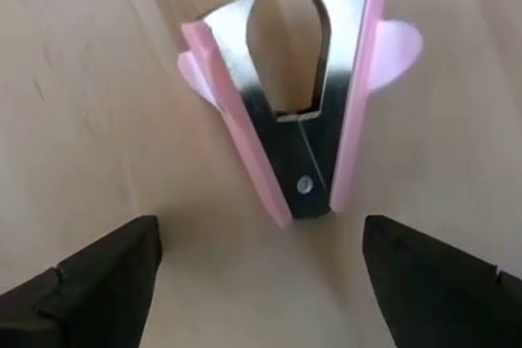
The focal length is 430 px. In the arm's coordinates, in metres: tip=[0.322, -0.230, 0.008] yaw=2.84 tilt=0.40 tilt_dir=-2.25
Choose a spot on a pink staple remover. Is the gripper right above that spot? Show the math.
Pink staple remover: pixel (297, 145)
Spot straight below the gripper: (261, 241)
Offset right in the image ≈ 0.004 m
Offset up in the image ≈ 0.023 m
Image right, in the arm's axes = (cos(yaw), sin(yaw)) = (cos(2.84), sin(2.84)) = (-0.955, 0.297)
Image up, in the arm's axes = (-sin(yaw), cos(yaw)) = (-0.297, -0.955)
Move = offset right × image right + offset up × image up = 0.004 × (-0.955, 0.297) + 0.023 × (-0.297, -0.955) = (-0.011, -0.021) m
New position = tip + move = (0.322, -0.230) + (-0.011, -0.021) = (0.311, -0.251) m
Length of the move = √((-0.011)² + (-0.021)²) = 0.024 m
Lined up (within 0.02 m)? 0.024 ≥ 0.02, so no
